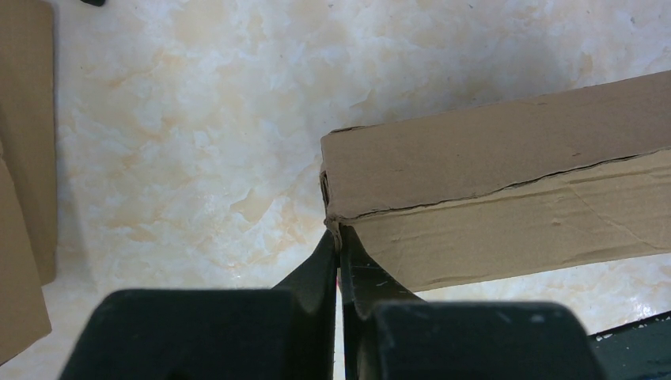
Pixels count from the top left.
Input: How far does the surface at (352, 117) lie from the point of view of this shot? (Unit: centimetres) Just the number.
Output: 32.5
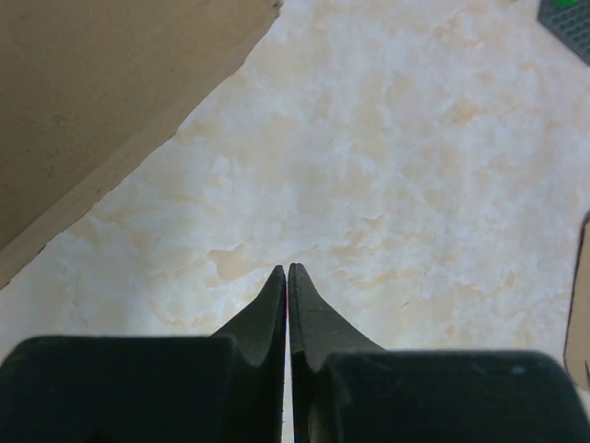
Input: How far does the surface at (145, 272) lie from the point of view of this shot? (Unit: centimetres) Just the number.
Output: 29.5
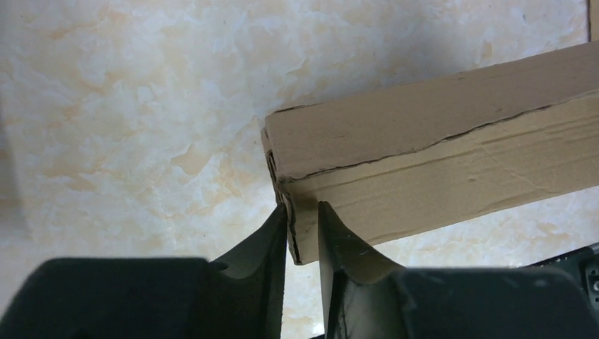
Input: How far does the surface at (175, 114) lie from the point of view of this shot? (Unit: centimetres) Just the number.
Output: 31.0
